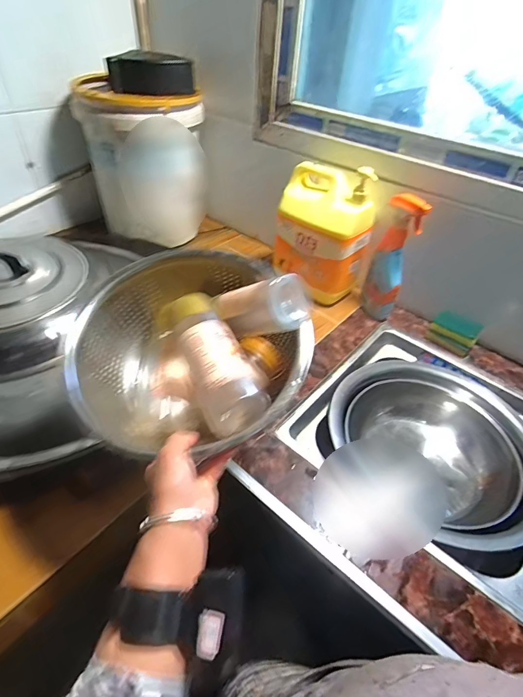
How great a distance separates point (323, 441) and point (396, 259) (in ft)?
1.293

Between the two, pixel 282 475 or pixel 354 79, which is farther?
pixel 354 79

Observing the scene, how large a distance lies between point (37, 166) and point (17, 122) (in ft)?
0.316

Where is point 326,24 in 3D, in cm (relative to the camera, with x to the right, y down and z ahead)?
(24.7, -123.7, 142.8)

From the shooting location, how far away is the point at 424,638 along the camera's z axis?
42.8 cm

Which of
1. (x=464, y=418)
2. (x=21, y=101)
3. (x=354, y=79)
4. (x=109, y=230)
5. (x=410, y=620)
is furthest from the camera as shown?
(x=354, y=79)

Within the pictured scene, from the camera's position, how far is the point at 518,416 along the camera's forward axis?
2.237 ft

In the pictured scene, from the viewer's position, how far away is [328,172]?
74.8cm

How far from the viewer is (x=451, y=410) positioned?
0.716 metres

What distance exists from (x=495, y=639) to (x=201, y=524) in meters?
0.379

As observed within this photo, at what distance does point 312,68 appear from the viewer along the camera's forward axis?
1561 millimetres

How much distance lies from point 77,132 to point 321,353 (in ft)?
2.657

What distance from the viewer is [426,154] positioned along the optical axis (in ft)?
2.247

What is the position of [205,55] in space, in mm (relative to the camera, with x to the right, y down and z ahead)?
(-125, -652, 833)

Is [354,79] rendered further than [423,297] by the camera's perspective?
Yes

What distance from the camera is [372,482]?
2.428 ft

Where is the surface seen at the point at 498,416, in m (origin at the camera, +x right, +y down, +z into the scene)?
(0.441, 0.126, 0.696)

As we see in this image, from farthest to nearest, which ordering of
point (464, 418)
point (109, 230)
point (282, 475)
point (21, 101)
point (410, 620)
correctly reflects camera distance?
point (109, 230), point (21, 101), point (464, 418), point (282, 475), point (410, 620)

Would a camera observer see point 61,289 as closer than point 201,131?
Yes

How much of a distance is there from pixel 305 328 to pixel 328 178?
0.451 metres

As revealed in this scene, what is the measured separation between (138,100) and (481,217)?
2.389 ft

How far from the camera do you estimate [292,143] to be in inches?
34.84

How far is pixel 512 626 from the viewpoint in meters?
0.435
